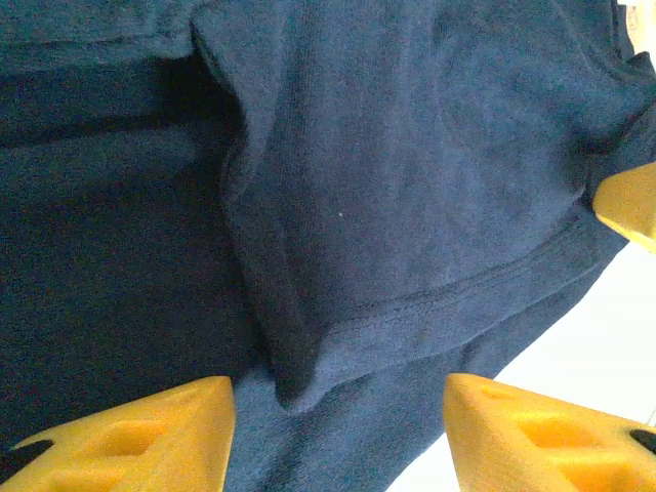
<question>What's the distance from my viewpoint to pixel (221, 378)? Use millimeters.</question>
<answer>88</answer>
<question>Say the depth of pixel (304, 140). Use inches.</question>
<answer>4.0</answer>
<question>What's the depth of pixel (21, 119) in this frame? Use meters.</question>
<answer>0.073</answer>
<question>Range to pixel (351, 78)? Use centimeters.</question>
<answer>10.3</answer>
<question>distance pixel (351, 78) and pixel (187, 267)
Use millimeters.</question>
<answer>63</answer>
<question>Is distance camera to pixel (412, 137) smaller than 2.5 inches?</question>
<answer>nope</answer>
